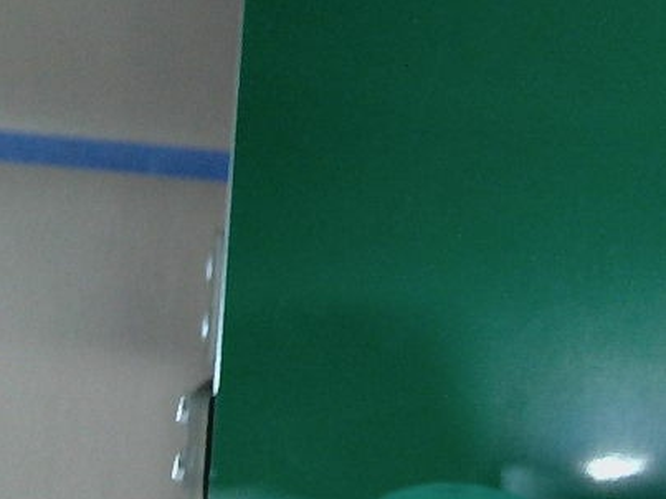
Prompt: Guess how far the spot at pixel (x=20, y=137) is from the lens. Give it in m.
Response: 0.263 m

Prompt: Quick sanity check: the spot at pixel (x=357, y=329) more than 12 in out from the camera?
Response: no

